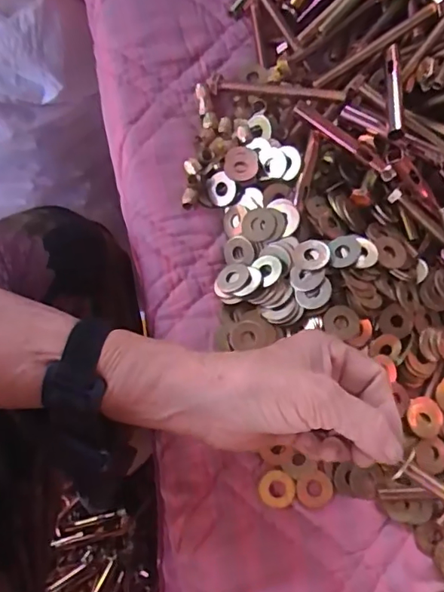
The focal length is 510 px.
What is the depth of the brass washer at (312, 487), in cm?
34.0
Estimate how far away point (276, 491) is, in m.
0.336
